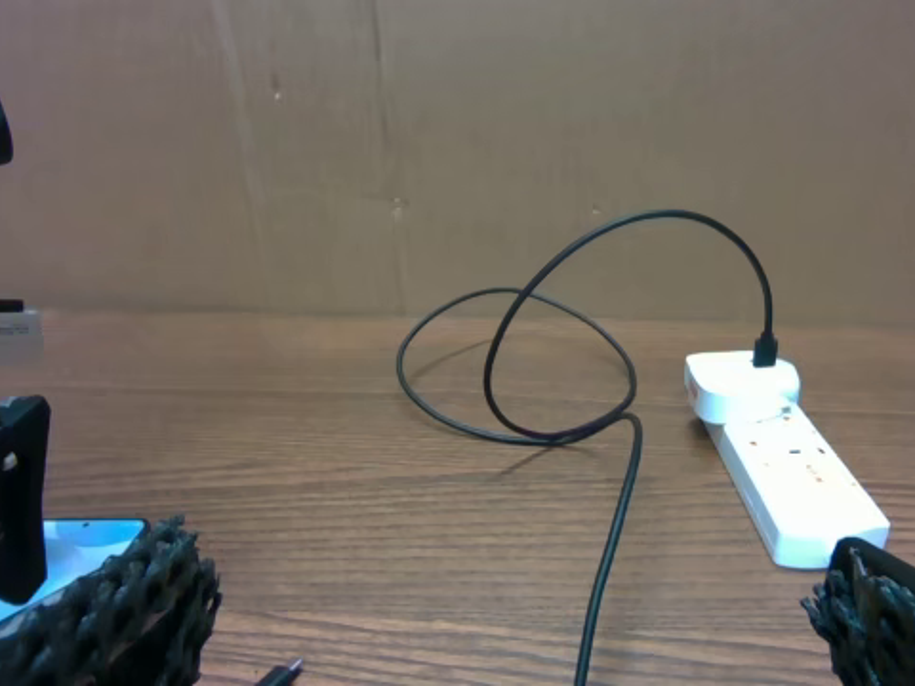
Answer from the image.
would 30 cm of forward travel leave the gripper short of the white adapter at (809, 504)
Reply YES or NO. NO.
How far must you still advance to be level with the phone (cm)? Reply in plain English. 19.2 cm ahead.
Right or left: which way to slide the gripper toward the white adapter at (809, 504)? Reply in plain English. Looks like right.
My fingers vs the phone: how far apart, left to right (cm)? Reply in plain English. Approximately 25.1 cm left.
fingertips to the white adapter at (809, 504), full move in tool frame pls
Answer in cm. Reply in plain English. Go 15.4 cm right, 15.1 cm down and 20.0 cm forward.
